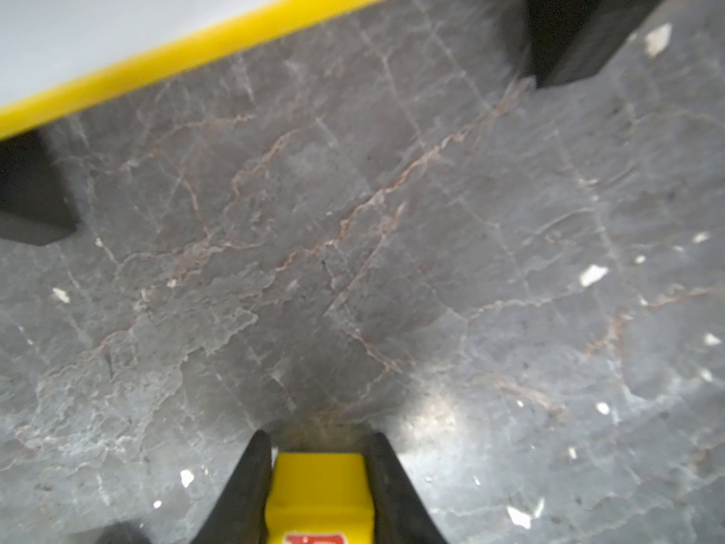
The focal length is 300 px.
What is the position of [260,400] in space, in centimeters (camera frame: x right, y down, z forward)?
(-3.3, 3.8, 9.3)

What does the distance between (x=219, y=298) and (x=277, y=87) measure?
0.056 metres

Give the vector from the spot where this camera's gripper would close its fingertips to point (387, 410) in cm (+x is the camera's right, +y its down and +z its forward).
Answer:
(1.9, -1.1, 0.1)

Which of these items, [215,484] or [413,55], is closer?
[413,55]

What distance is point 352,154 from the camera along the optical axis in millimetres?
79

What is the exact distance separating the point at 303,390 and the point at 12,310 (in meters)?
0.094

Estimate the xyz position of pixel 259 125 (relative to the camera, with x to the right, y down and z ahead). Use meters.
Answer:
(-0.027, -0.035, 0.076)

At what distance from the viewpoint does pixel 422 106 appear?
7.8 centimetres

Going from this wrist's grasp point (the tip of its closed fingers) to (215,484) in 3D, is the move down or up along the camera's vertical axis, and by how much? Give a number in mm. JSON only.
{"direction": "down", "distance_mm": 17}

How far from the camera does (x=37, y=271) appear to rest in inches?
3.14

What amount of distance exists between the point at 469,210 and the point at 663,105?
0.048 meters

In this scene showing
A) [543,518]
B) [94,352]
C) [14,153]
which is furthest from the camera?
[543,518]

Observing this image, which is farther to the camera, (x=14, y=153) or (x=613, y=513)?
(x=613, y=513)

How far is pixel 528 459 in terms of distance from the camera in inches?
4.00

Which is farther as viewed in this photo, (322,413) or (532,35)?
(322,413)

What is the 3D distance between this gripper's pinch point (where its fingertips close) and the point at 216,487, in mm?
43

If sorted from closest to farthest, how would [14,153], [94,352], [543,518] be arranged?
1. [14,153]
2. [94,352]
3. [543,518]

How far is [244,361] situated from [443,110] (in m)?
0.085

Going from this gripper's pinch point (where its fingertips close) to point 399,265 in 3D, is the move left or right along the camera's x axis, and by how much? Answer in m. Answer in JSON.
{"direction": "right", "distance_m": 0.021}

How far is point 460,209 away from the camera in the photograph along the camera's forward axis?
0.084 metres

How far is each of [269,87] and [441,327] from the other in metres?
0.076

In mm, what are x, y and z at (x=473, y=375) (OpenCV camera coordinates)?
(32, 28, 94)

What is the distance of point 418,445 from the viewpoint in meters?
0.099

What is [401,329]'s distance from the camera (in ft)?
0.296

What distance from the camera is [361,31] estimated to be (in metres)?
0.073

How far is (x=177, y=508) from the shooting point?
0.328 feet
